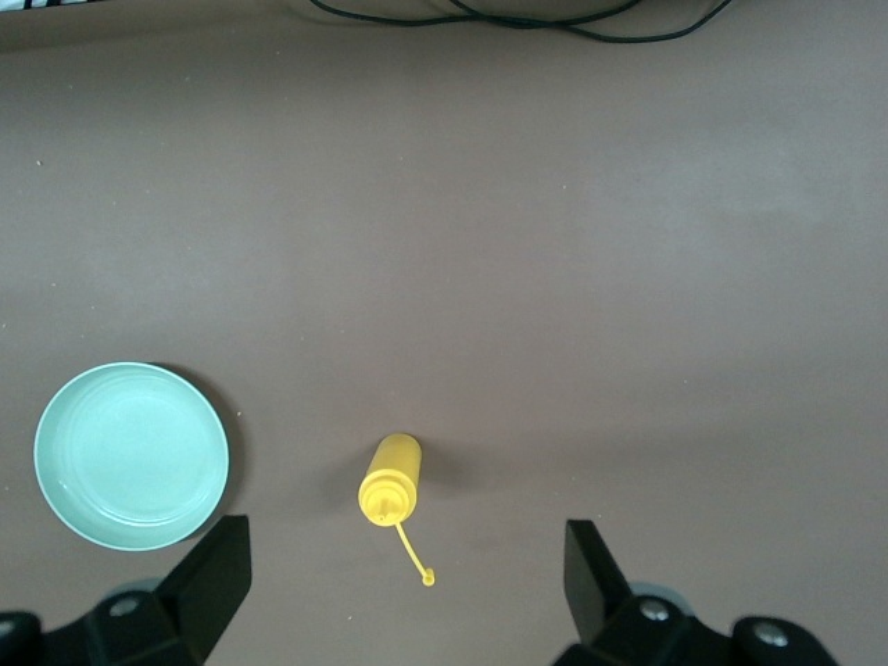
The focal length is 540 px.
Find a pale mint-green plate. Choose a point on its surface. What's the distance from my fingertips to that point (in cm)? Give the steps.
Where the fingertips would meet: at (412, 530), depth ≈ 16.4 cm
Pale mint-green plate: at (131, 447), depth ≈ 56.7 cm
Forward = object depth - fingertip depth = 56.7 - 16.4 = 40.3 cm
Right of the fingertips ≈ -32.6 cm
Down from the fingertips ≈ 6.0 cm
Distance = √(forward² + right² + down²) = √(40.3² + (-32.6)² + 6.0²) = 52.2 cm
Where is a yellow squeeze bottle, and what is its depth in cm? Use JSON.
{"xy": [386, 496], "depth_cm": 42.9}
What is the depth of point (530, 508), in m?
0.58
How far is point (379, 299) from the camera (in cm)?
56.7
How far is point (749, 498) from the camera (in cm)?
58.6
